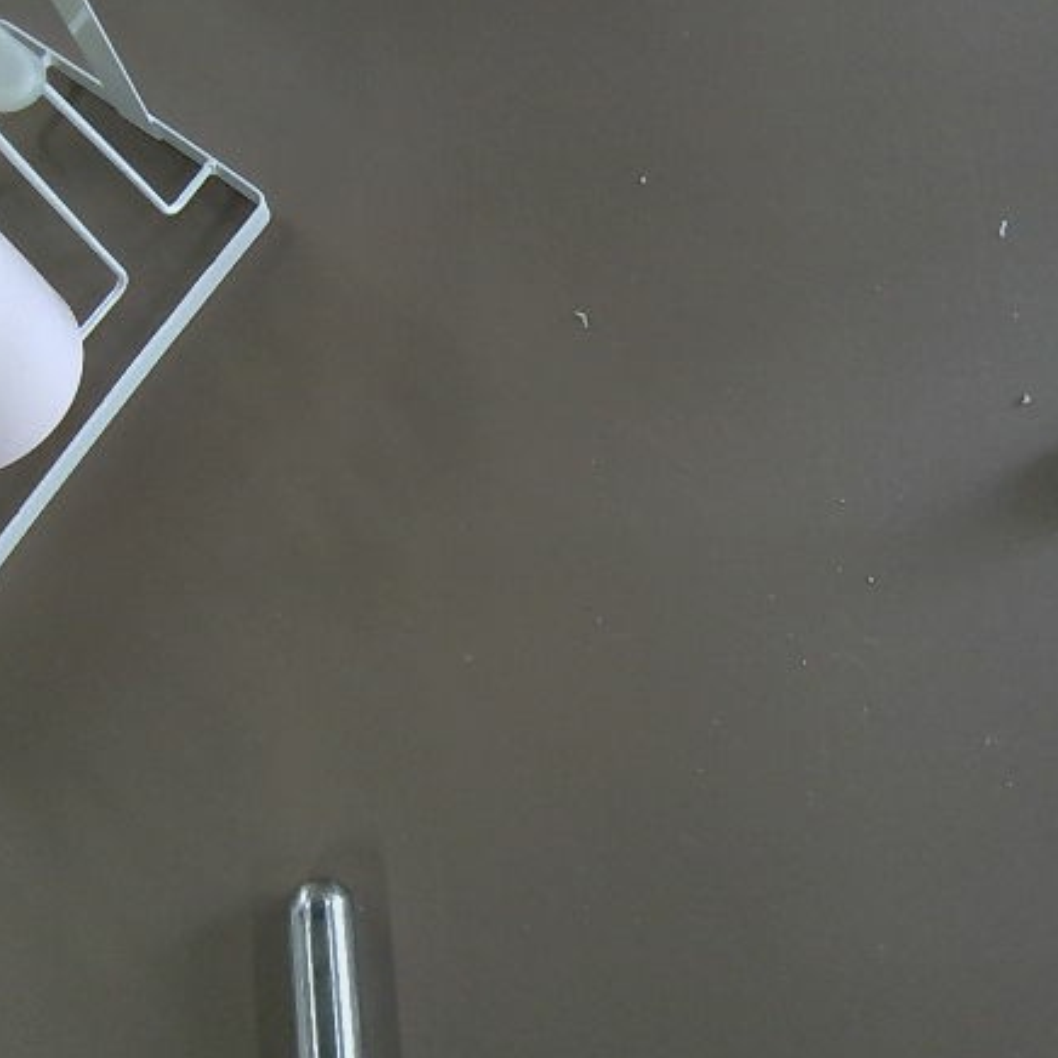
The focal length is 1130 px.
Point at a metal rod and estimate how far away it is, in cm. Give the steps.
Pixel: (319, 911)
Edges: (295, 982), (355, 979)
Apparent size = sqrt((355 - 295)**2 + (982 - 979)**2) = 60 px
True size ~ 2.1 cm
Depth = focal length * true size / apparent size = 1130 * 2.1 / 60 = 39.5 cm
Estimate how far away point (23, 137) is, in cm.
44.0
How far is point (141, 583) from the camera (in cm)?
41.6
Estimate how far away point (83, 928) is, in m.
0.396
